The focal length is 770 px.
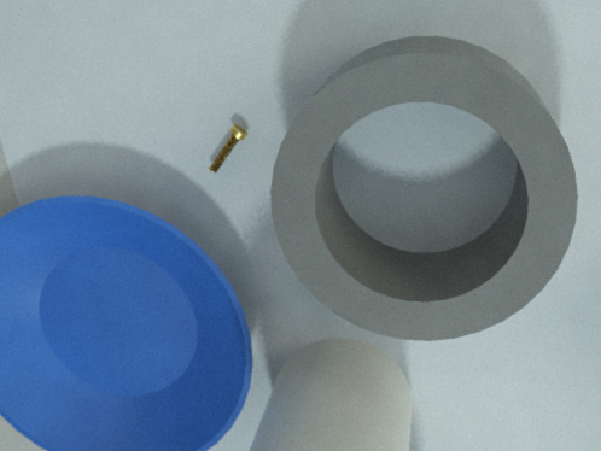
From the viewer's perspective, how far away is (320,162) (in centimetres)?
27.6

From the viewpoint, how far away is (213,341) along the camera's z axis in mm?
357

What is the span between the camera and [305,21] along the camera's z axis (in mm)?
307

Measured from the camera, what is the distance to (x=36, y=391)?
0.38 metres

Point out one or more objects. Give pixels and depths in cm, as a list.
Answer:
- mug (334, 426): 29.3 cm
- plate (103, 334): 37.2 cm
- bolt (228, 146): 32.5 cm

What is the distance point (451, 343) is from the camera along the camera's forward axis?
0.35m

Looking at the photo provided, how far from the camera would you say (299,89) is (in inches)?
12.48

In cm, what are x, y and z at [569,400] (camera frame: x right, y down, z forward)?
(12.1, 7.9, 34.5)

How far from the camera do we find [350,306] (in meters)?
0.29

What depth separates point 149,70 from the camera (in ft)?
1.07

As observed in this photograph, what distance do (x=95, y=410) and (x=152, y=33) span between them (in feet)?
0.61

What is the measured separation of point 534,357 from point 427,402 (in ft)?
0.17

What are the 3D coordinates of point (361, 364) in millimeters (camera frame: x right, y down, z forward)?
(27, 61, 336)
